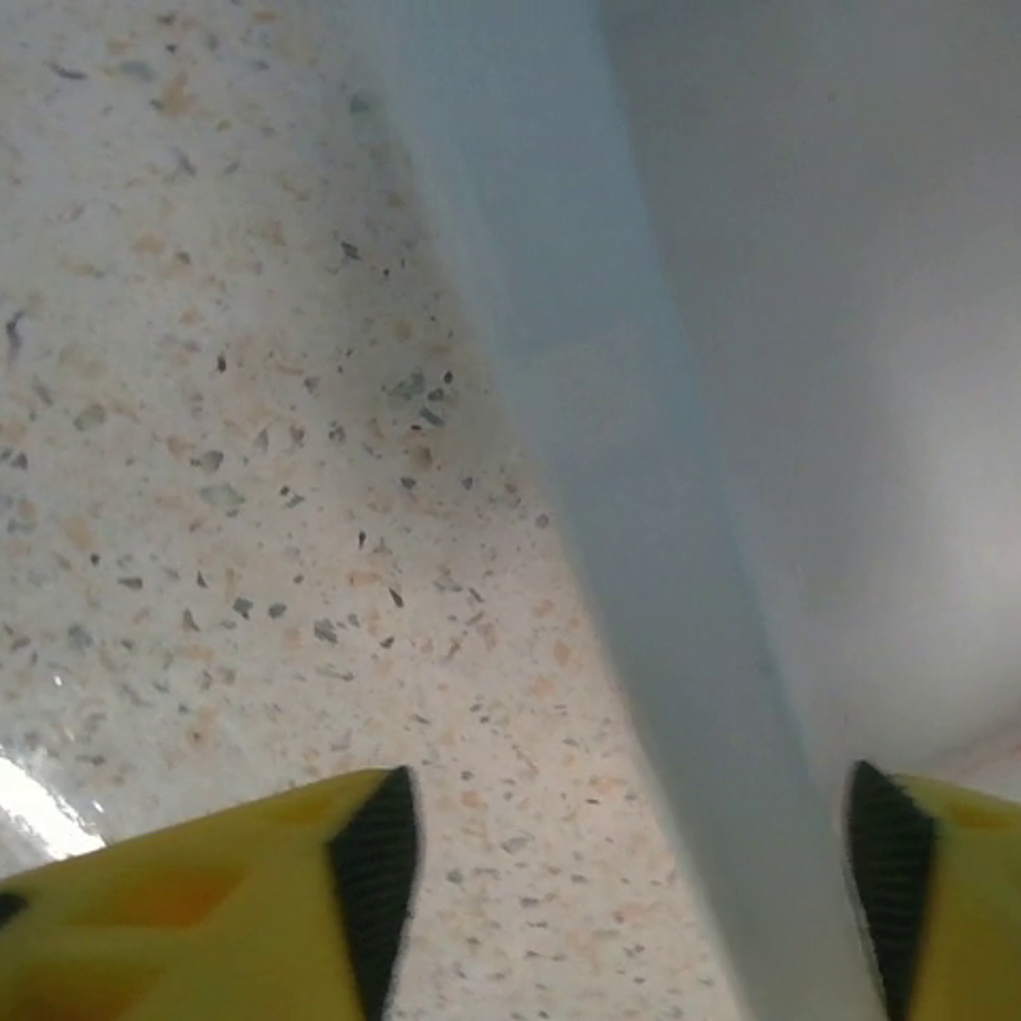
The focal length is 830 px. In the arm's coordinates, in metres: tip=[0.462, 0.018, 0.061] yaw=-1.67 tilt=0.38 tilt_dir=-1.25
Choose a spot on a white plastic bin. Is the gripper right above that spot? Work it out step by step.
White plastic bin: pixel (885, 313)
Going straight down, the gripper lands at: (537, 632)
Error right in the image ≈ 0.060 m
Error up in the image ≈ 0.049 m
Image right, in the arm's axes = (cos(yaw), sin(yaw)) = (cos(-1.67), sin(-1.67)) = (-0.099, -0.995)
Image up, in the arm's axes = (-sin(yaw), cos(yaw)) = (0.995, -0.099)
Move = error right × image right + error up × image up = 0.060 × (-0.099, -0.995) + 0.049 × (0.995, -0.099) = (0.043, -0.065) m
New position = tip + move = (0.462, 0.018) + (0.043, -0.065) = (0.505, -0.047) m
Length of the move = √(0.043² + (-0.065)²) = 0.078 m
Lined up (within 0.02 m)? 0.078 ≥ 0.02, so no
